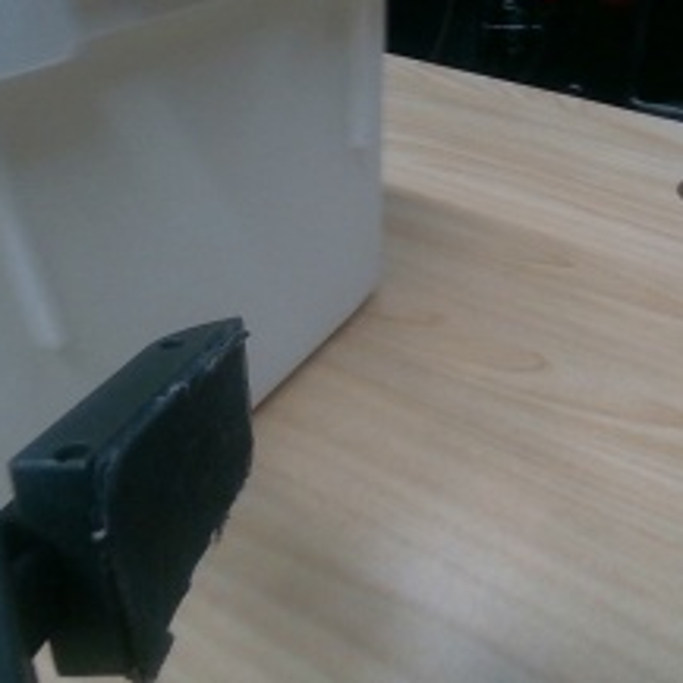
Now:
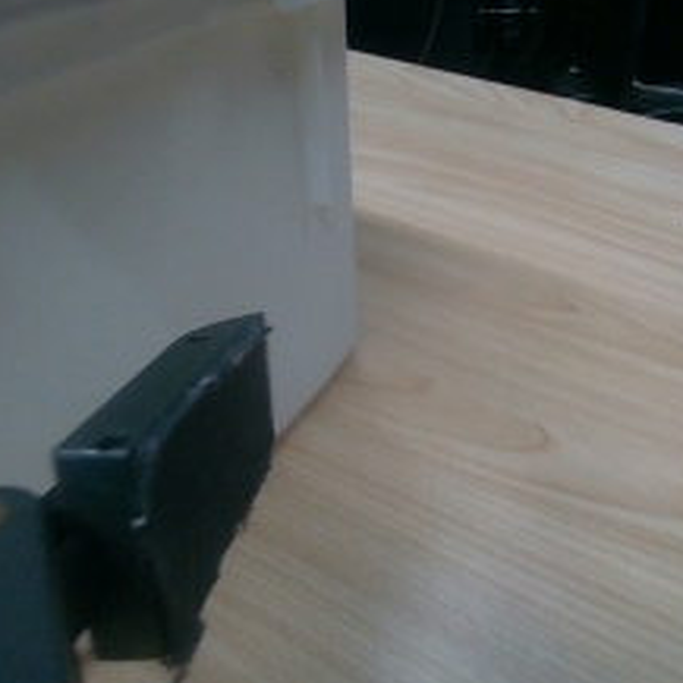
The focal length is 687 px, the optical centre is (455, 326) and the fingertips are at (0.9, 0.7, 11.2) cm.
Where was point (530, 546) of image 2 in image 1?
[526, 439]
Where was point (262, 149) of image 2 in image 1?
[318, 92]
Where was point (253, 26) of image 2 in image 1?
out of view
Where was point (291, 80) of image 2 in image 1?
[343, 37]
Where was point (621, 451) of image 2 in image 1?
[607, 373]
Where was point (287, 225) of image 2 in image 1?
[331, 163]
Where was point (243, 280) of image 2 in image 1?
[292, 210]
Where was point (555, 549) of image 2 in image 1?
[548, 443]
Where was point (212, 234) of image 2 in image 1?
[276, 158]
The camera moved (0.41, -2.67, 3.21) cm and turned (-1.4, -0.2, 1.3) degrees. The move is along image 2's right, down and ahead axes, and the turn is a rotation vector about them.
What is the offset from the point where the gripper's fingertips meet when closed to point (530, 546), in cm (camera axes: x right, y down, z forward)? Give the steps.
Same point in image 1: (526, 439)
Lens distortion: small
Corrected for the turn = (526, 439) rotated by (1.4, 0.2, -1.3) degrees = (531, 420)
Parallax in y = 420 - 546 = -126 px
Pixels from centre = 420 - 326 = 94 px
Depth = (focal length * move down - pixels from centre * move ahead) / parallax = (687 * (-2.67) - 94 * 3.21) / (-126) = (-1834.29 - 301.74) / (-126) = -2136.03 / (-126) = 17.0 cm
Right of the camera = (x - centre x) * depth / focal length = (530 - 455) * 17.0 / 687 = 1.9 cm
Down from the camera = (y - centre y) * depth / focal length = (546 - 326) * 17.0 / 687 = 5.4 cm
From the fingertips = (right, down, depth) - fingertips = (1.9, 5.4, 17.0) - (0.9, 0.7, 11.2) = (1.0, 4.7, 5.8) cm
Between the fingers? no
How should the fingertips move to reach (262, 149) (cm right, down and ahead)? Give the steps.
Same point in image 1: (318, 92)
Lens distortion: small
Corrected for the turn = (318, 92) rotated by (1.4, 0.2, -1.3) degrees = (314, 76)
Parallax in y = 76 - 149 = -73 px
Pixels from centre = 76 - 326 = -250 px
Depth = (focal length * move down - pixels from centre * move ahead) / parallax = (687 * (-2.67) - (-250) * 3.21) / (-73) = (-1834.29 - (-802.5)) / (-73) = -1031.79 / (-73) = 14.1 cm
Right of the camera = (x - centre x) * depth / focal length = (262 - 455) * 14.1 / 687 = -4.0 cm
Down from the camera = (y - centre y) * depth / focal length = (149 - 326) * 14.1 / 687 = -3.6 cm
From the fingertips = (right, down, depth) - fingertips = (-4.0, -3.6, 14.1) - (0.9, 0.7, 11.2) = (-4.9, -4.3, 2.9) cm
Between the fingers? no
